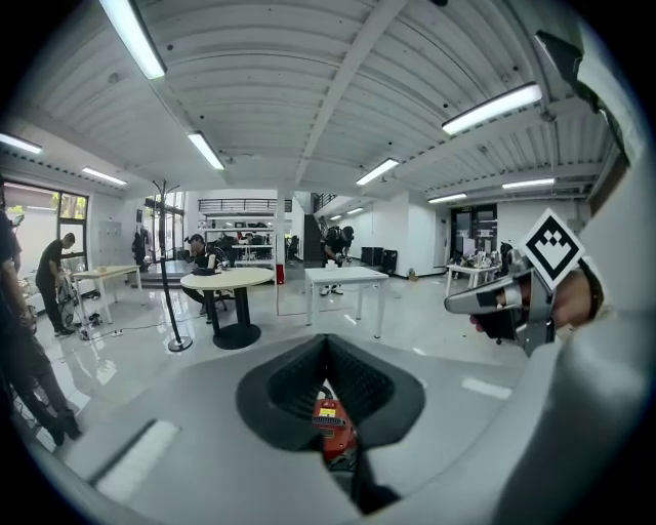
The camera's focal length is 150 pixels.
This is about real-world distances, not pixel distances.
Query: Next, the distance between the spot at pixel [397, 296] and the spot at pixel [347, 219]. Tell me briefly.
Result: Straight line: 4.70 m.
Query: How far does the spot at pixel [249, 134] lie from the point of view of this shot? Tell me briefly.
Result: Its depth is about 1.86 m.
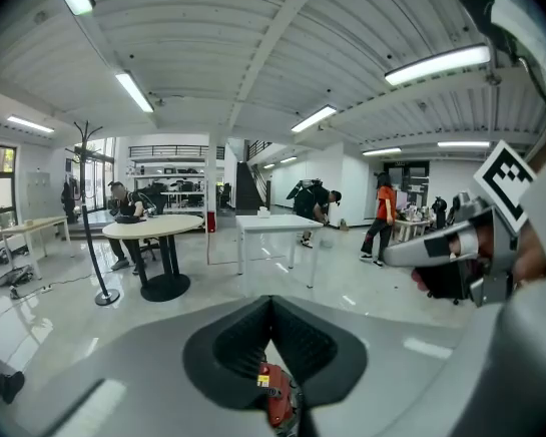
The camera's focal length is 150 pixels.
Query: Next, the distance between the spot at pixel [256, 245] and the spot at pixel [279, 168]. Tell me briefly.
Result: Straight line: 4.85 m.
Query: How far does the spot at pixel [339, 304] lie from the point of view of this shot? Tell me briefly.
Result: Its depth is about 1.27 m.
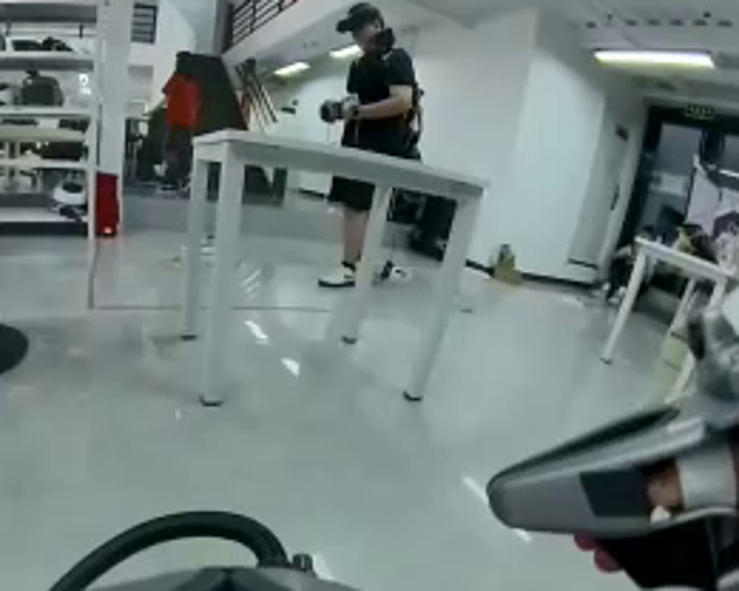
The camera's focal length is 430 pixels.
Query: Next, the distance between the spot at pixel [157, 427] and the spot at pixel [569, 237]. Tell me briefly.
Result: Straight line: 5.20 m.
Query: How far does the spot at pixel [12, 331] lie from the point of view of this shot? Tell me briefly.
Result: Its depth is about 1.20 m.
